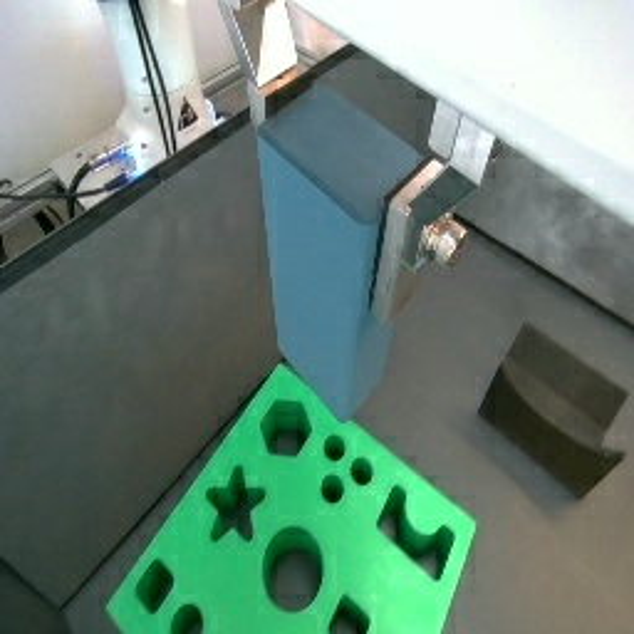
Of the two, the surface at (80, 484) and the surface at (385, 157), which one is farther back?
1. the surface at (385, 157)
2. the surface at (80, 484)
2.
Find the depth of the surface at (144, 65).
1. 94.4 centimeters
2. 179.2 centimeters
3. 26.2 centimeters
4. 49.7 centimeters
4.
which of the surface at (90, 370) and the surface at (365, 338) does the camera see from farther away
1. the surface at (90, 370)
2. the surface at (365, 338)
1.
